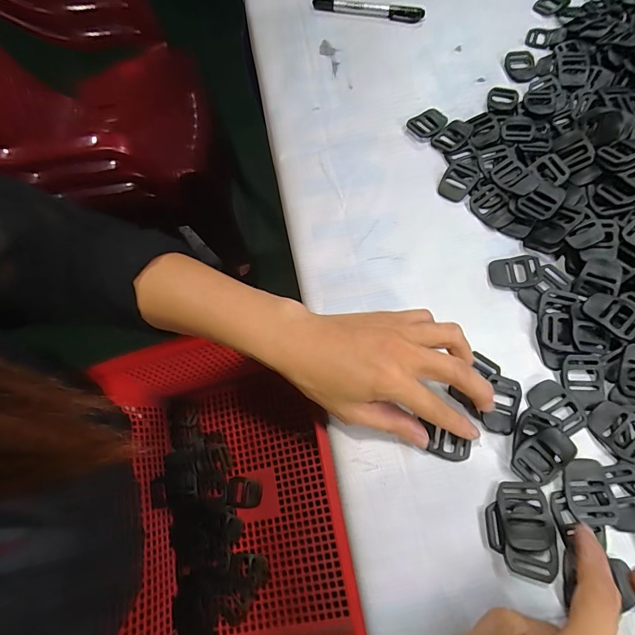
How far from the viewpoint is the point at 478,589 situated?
0.791 feet

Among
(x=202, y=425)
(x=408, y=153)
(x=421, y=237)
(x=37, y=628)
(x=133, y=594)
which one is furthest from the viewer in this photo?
(x=202, y=425)

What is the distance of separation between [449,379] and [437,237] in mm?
144

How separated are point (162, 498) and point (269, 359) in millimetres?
257

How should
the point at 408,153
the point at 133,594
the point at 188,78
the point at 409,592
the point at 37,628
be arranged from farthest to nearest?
1. the point at 188,78
2. the point at 408,153
3. the point at 133,594
4. the point at 409,592
5. the point at 37,628

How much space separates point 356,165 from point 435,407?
0.238 meters

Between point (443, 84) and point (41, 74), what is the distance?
1009 mm

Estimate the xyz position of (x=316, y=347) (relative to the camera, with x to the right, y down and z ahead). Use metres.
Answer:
(0.000, 0.018, 0.245)

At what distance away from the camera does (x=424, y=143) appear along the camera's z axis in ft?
1.212

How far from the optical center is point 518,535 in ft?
0.775

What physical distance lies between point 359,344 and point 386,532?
12.8cm

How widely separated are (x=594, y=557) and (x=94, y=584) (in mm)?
274

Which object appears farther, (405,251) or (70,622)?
(405,251)

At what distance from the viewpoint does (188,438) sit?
1.443 ft

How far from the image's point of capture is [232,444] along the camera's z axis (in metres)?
0.429

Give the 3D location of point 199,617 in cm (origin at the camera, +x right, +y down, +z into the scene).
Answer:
(-11.4, 29.2, 38.6)

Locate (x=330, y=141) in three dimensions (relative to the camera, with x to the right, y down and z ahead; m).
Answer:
(0.014, -0.177, 0.379)

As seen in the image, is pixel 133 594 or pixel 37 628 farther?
pixel 133 594

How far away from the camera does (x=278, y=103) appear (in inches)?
16.08

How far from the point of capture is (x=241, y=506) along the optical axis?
407 millimetres

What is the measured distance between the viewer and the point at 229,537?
401mm

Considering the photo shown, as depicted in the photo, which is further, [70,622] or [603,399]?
[603,399]

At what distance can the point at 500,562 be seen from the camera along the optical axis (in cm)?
24.2
